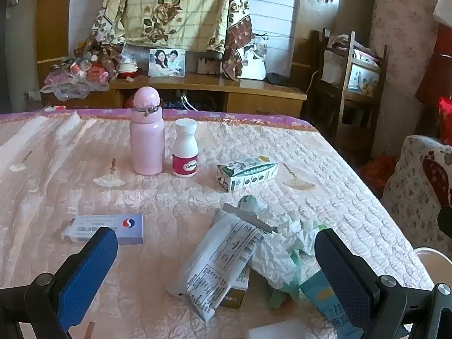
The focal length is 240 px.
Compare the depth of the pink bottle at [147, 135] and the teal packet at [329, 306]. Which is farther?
pink bottle
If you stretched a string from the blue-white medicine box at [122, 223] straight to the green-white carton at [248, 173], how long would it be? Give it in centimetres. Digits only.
24
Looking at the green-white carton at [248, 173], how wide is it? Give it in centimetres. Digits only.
5
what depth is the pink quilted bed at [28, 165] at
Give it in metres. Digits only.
0.43
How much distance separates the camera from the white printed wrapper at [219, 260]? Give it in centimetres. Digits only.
23
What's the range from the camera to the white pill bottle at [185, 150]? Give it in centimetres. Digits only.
43
